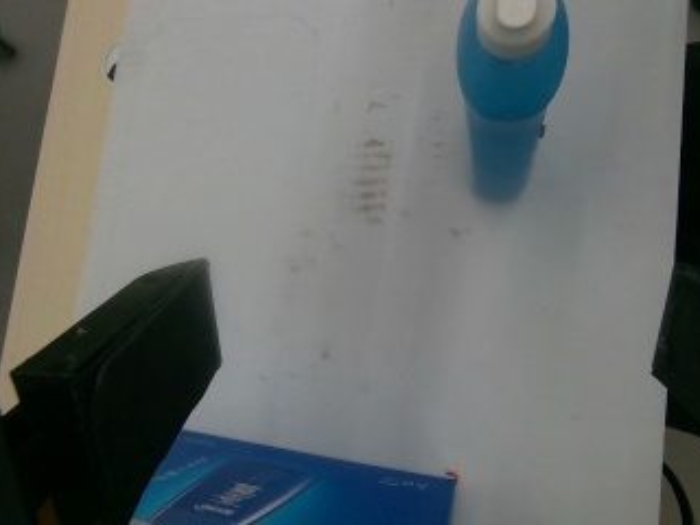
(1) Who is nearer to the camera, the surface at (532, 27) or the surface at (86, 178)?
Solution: the surface at (532, 27)
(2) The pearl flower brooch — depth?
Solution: can't see any pearl flower brooch
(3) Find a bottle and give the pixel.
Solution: (508, 88)
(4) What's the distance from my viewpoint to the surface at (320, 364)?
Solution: 39.1 centimeters
